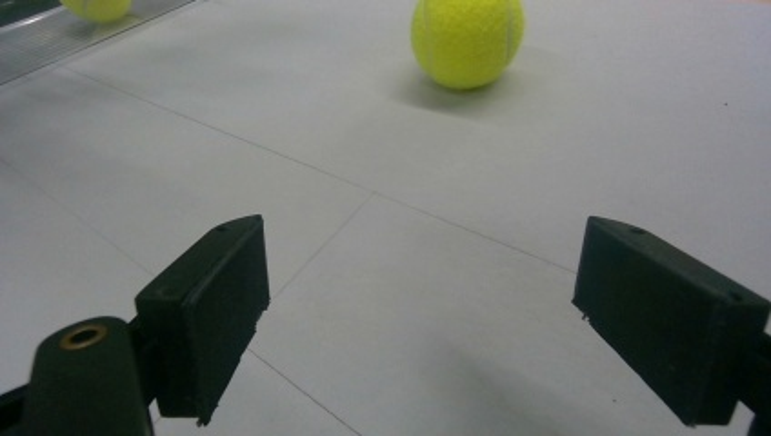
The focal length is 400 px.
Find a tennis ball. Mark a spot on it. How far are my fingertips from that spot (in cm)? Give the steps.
Where the fingertips would meet: at (416, 240), depth ≈ 11.2 cm
Tennis ball: at (466, 31), depth ≈ 21.4 cm
Ahead = object depth - fingertip depth = 21.4 - 11.2 = 10.2 cm
Right of the fingertips ≈ 3.5 cm
Down from the fingertips ≈ -10.8 cm
Distance = √(ahead² + right² + down²) = √(10.2² + 3.5² + (-10.8)²) = 15.3 cm
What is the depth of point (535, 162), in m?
0.202
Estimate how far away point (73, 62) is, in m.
0.359
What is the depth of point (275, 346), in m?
0.148
